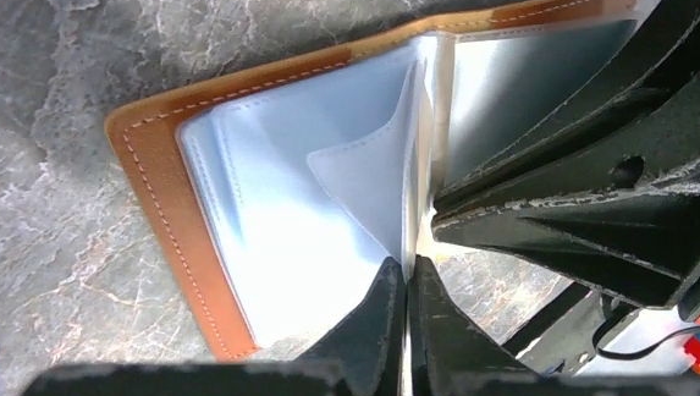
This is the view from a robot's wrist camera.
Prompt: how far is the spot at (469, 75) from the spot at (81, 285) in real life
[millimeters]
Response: ~121 mm

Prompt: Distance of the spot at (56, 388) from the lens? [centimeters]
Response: Close to 4 cm.

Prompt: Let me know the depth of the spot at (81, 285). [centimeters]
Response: The camera is 14 cm from the spot at (81, 285).

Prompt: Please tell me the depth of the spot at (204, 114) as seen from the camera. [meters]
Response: Approximately 0.13 m.

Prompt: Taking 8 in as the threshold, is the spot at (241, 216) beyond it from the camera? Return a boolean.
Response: false

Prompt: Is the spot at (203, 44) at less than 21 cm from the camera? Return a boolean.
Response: true

